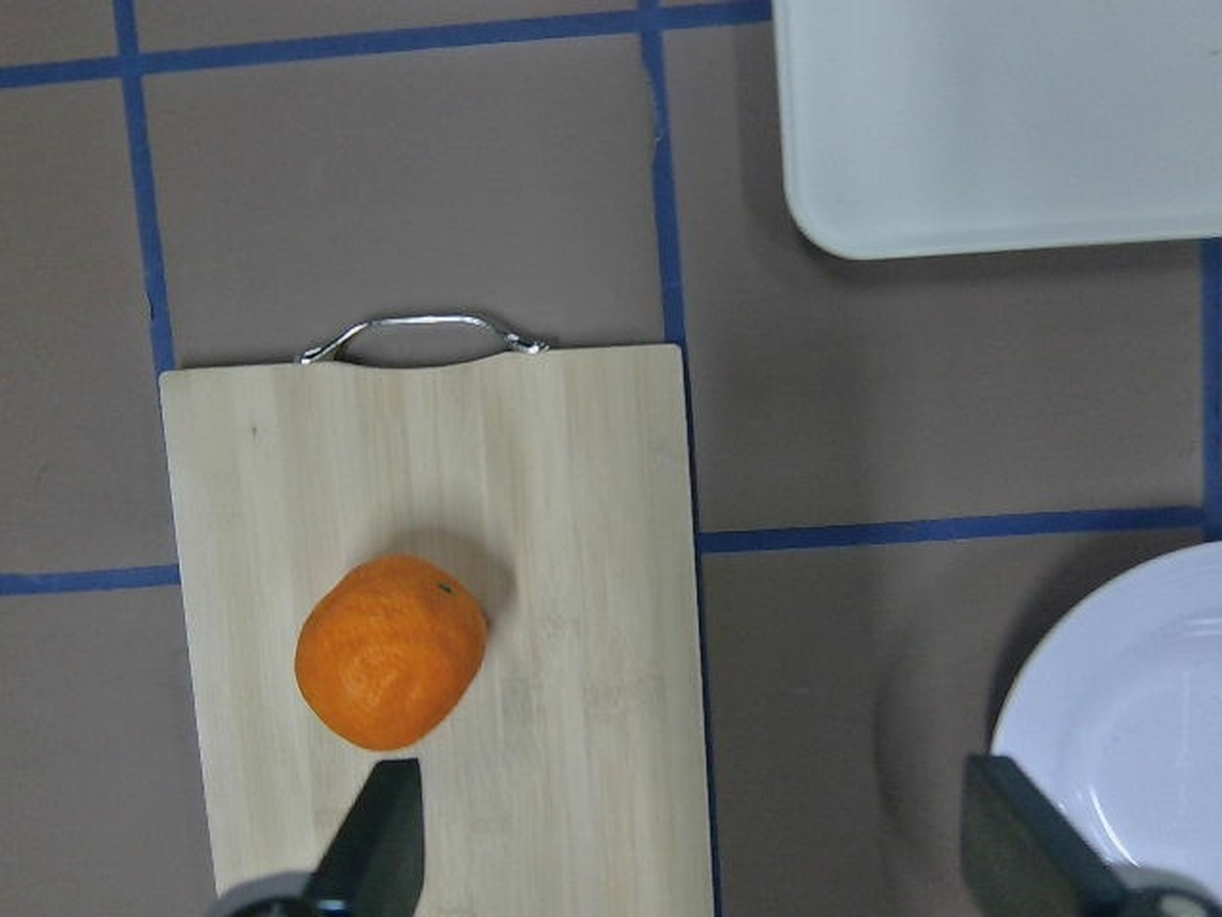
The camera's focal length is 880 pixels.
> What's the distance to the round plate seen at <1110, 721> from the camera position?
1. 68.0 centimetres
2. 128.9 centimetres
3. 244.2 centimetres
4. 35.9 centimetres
4
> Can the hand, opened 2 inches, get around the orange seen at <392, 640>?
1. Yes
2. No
2
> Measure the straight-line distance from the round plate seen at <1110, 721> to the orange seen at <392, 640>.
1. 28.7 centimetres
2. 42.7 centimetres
1
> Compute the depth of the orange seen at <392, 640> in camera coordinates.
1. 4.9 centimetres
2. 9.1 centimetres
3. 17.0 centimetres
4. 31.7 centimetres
4
